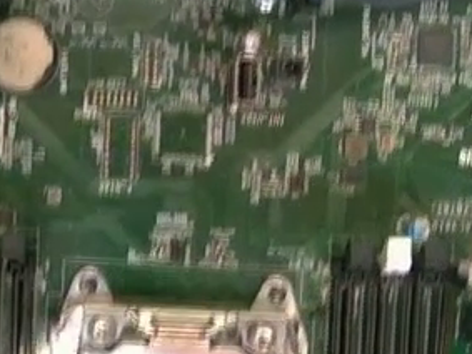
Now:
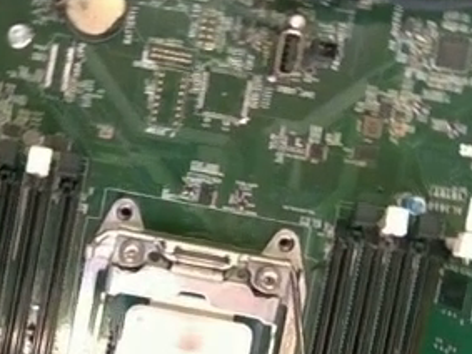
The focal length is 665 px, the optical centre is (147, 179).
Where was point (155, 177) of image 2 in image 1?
[118, 240]
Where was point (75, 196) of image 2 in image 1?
[28, 277]
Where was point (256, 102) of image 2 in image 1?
[219, 138]
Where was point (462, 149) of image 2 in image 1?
[462, 155]
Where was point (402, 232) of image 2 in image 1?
[407, 265]
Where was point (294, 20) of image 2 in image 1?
[248, 39]
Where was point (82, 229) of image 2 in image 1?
[44, 310]
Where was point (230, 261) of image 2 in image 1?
[216, 323]
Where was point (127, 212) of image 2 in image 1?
[92, 283]
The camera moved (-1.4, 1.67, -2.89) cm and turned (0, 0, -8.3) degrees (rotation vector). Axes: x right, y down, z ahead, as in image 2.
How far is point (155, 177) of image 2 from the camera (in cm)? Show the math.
Same point in image 1: (118, 240)
Lens distortion: small
With the camera's turn undone = (118, 240) rotated by (0, 0, 8.3) degrees = (109, 235)
Parallax in y = 235 − 177 = 58 px
Pixels from centre = 235 − 179 = 56 px
Depth = (focal length × move down − pixels from centre × move ahead) / parallax = (665 × 1.67 − 56 × (-2.89)) / 58 = (1110.55 − (-161.84)) / 58 = 1272.39 / 58 = 21.9 cm
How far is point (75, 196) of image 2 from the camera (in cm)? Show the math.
Same point in image 1: (28, 277)
Lens distortion: small
With the camera's turn undone = (28, 277) rotated by (0, 0, 8.3) degrees = (15, 259)
Parallax in y = 259 − 196 = 63 px
Pixels from centre = 259 − 179 = 80 px
Depth = (focal length × move down − pixels from centre × move ahead) / parallax = (665 × 1.67 − 80 × (-2.89)) / 63 = (1110.55 − (-231.2)) / 63 = 1341.75 / 63 = 21.3 cm
